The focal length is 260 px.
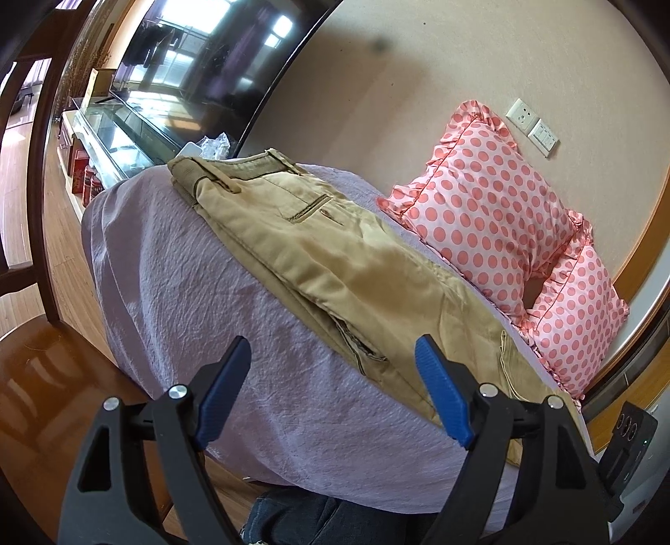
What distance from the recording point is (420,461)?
0.528 ft

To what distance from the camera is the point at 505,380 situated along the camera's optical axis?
263 millimetres

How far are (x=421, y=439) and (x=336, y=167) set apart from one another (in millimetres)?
737

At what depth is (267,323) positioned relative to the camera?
0.508 feet

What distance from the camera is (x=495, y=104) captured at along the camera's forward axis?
50.4 centimetres

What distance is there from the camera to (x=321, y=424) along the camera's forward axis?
0.579ft

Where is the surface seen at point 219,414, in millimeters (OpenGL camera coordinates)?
(-38, -47, -70)

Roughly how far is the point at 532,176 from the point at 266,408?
742 millimetres

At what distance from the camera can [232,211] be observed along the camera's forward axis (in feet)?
0.449

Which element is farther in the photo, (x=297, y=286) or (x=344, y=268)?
(x=344, y=268)

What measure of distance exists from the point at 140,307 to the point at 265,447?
0.210 m

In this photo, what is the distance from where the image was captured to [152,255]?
16.4cm

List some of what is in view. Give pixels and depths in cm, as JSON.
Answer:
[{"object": "lilac crinkled bedsheet", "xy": [189, 294], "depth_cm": 16.4}, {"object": "beige wall", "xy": [419, 84], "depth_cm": 56.2}]

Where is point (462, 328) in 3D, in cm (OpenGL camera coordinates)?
(13.9, -6.0, -25.0)

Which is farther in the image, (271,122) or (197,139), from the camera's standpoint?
(271,122)

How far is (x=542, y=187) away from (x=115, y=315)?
883 mm

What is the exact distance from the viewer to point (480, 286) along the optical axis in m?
0.514

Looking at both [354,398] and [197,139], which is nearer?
[354,398]
